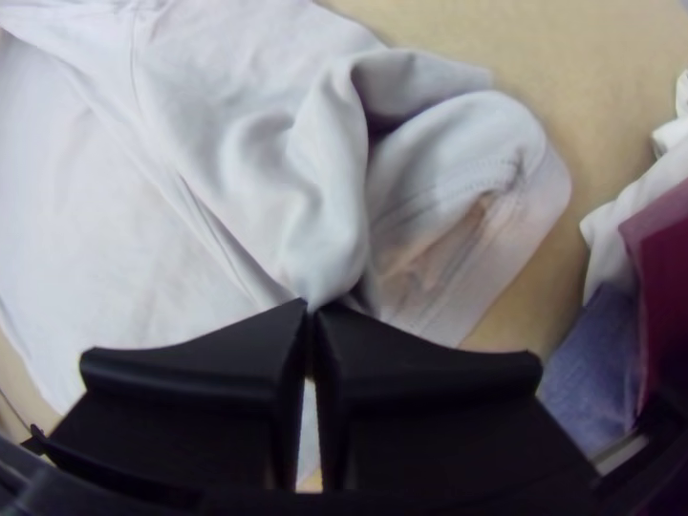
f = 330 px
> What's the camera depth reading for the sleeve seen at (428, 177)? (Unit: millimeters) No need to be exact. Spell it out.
one hundred twenty-one millimetres
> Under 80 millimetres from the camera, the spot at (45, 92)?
no
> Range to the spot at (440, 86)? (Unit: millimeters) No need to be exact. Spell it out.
one hundred nineteen millimetres
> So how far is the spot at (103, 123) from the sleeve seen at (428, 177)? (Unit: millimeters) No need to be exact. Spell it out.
two hundred four millimetres
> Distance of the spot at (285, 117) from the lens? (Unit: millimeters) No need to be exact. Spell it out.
one hundred thirty-nine millimetres
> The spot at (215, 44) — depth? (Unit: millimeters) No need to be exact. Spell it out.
one hundred thirty-one millimetres
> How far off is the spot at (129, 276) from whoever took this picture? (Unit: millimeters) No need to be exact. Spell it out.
one hundred seventy-four millimetres
